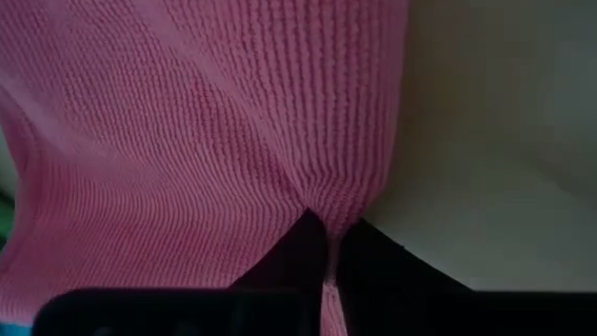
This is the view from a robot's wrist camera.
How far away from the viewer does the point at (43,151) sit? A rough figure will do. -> 14 centimeters
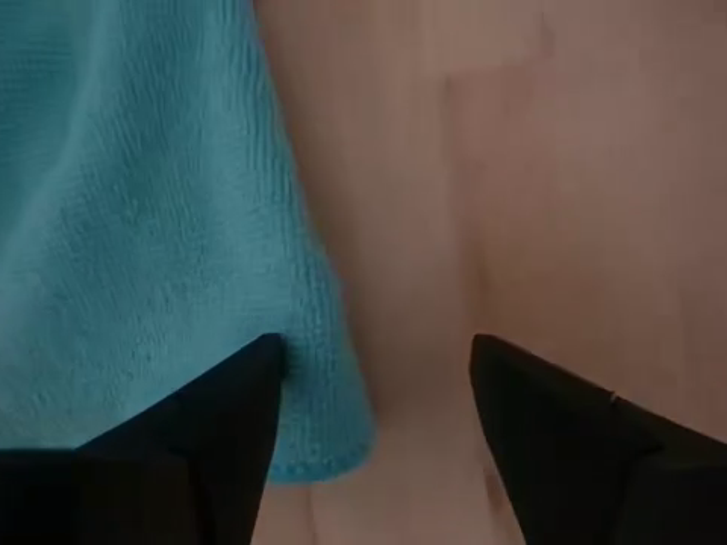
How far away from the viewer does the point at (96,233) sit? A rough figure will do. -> 12 centimeters
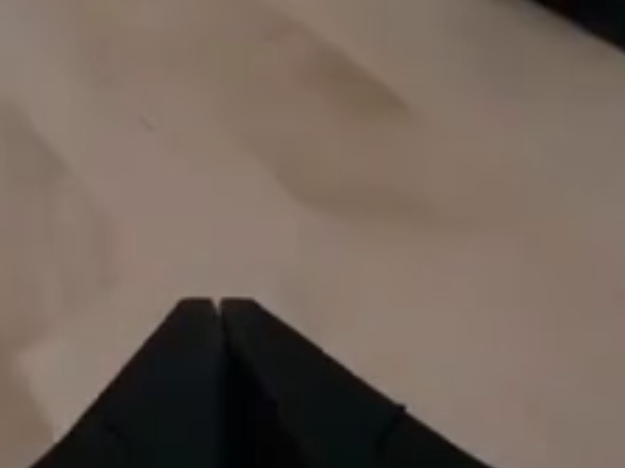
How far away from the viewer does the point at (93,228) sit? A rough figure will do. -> 27 centimeters
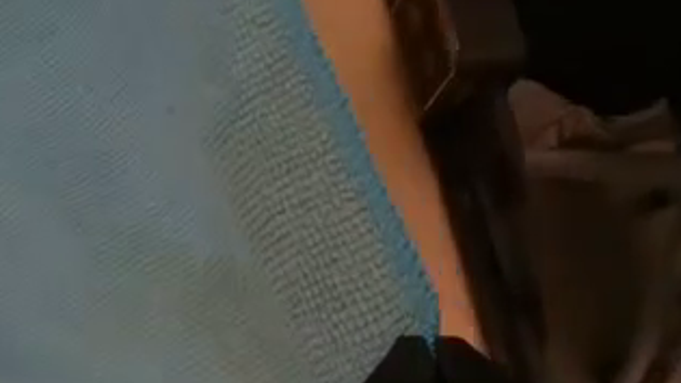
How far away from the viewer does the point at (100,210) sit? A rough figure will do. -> 21 centimeters
